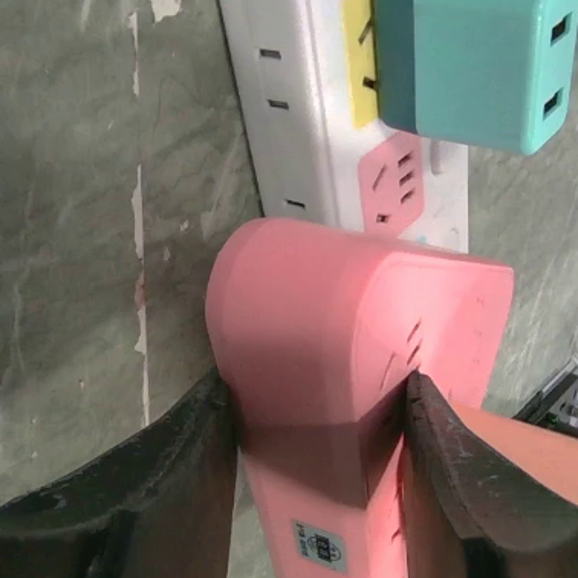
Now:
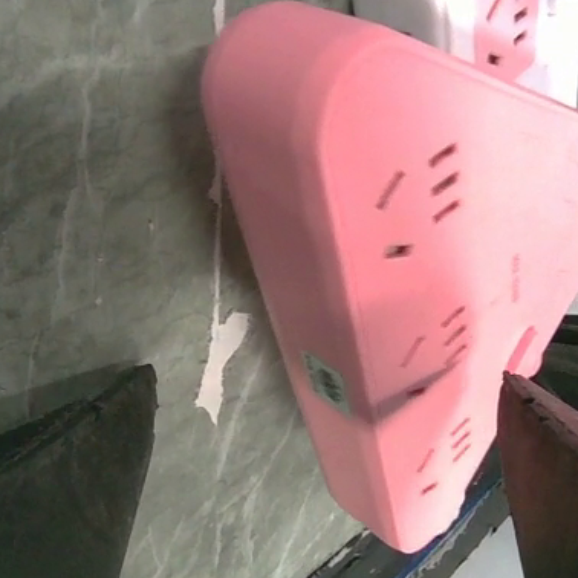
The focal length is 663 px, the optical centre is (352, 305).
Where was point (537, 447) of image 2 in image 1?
on the gripper
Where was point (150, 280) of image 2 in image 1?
[82, 429]
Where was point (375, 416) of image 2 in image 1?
moved
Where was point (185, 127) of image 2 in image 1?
[110, 298]
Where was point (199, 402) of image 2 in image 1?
hidden
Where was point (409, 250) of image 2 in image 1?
moved
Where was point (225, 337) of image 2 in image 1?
hidden
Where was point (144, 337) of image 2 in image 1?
hidden
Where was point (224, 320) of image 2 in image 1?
hidden
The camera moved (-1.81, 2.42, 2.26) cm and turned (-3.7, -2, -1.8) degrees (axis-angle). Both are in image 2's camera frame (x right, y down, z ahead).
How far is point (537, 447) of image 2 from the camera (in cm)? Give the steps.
Match in image 1: it moves with the camera, so can't triangulate
Depth ≈ 11.6 cm
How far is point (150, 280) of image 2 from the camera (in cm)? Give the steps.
Match in image 1: (82, 429)
Lens distortion: small
Corrected for the turn = (82, 429) rotated by (3.7, 2, 1.8) degrees = (108, 376)
Shift in y = 376 - 280 = 96 px
Pixels from centre = 376 - 305 = 71 px
Depth = (focal length · move down - pixels from centre · move ahead) / shift = (663 · 2.42 - 71 · 2.26) / 96 = (1604.46 - 160.46) / 96 = 1444 / 96 = 15.0 cm
